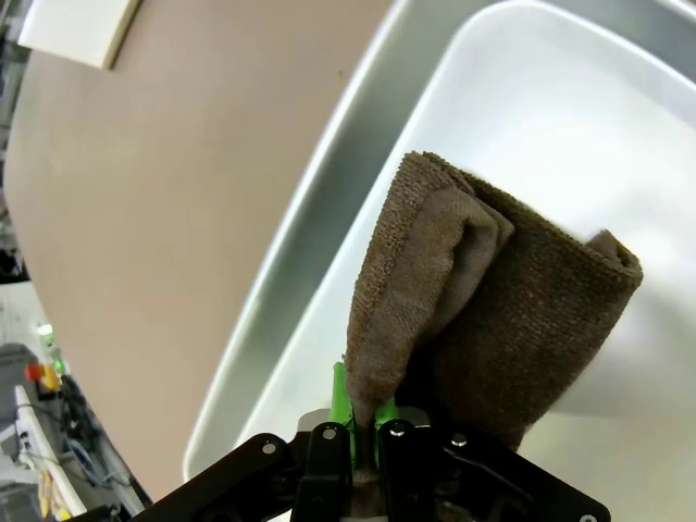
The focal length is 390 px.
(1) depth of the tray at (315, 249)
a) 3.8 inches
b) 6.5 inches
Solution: b
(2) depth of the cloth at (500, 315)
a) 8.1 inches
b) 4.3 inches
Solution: b
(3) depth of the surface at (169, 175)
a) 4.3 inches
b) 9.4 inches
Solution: b
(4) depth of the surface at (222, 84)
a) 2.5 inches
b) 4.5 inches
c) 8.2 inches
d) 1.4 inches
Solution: c
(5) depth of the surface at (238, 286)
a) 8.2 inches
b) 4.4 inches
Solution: a
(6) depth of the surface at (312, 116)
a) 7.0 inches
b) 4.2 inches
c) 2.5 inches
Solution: a
